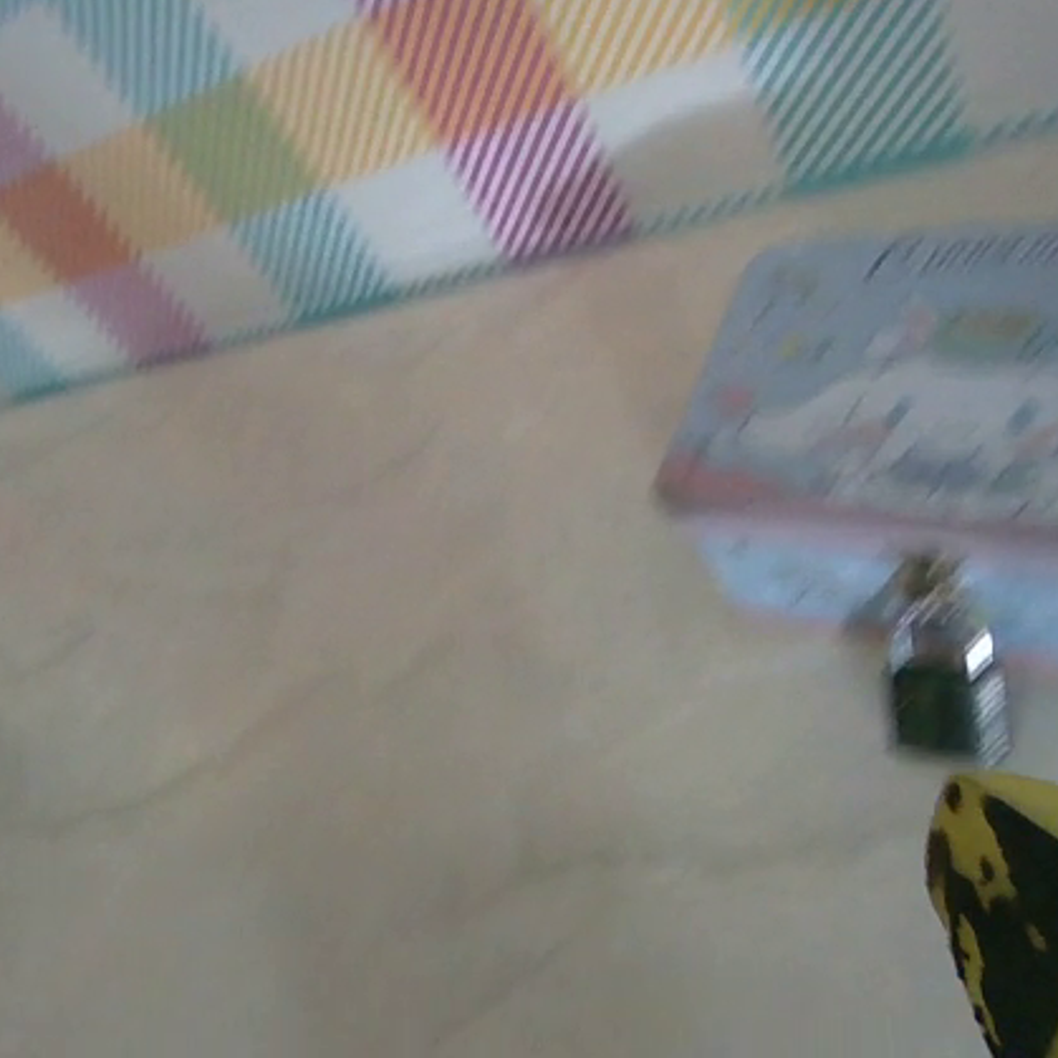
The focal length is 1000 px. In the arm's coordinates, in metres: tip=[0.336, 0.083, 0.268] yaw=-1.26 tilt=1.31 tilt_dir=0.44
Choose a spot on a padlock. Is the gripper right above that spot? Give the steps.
Padlock: pixel (940, 665)
Where the gripper would land: below the picture
Error right in the picture ≈ 0.062 m
Error up in the picture ≈ 0.132 m
Picture right, in the arm's axes = (cos(yaw), sin(yaw)) = (cos(-1.26), sin(-1.26)) = (0.306, -0.952)
Picture up, in the arm's axes = (-sin(yaw), cos(yaw)) = (0.952, 0.306)
Move = error right × picture right + error up × picture up = 0.062 × (0.306, -0.952) + 0.132 × (0.952, 0.306) = (0.145, -0.019) m
Goal = tip + move = (0.336, 0.083) + (0.145, -0.019) = (0.481, 0.064) m
Distance to move = √(0.145² + (-0.019)²) = 0.146 m
Lined up (within 0.02 m)? 0.146 ≥ 0.02, so no
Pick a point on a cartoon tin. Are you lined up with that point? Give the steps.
Cartoon tin: pixel (986, 415)
Where the gripper would land: below the picture
Error right in the picture ≈ 0.100 m
Error up in the picture ≈ 0.179 m
Picture right, in the arm's axes = (cos(yaw), sin(yaw)) = (cos(-1.26), sin(-1.26)) = (0.306, -0.952)
Picture up, in the arm's axes = (-sin(yaw), cos(yaw)) = (0.952, 0.306)
Move = error right × picture right + error up × picture up = 0.100 × (0.306, -0.952) + 0.179 × (0.952, 0.306) = (0.201, -0.040) m
Goal = tip + move = (0.336, 0.083) + (0.201, -0.040) = (0.537, 0.043) m
Distance to move = √(0.201² + (-0.040)²) = 0.205 m
Lined up (within 0.02 m)? 0.205 ≥ 0.02, so no
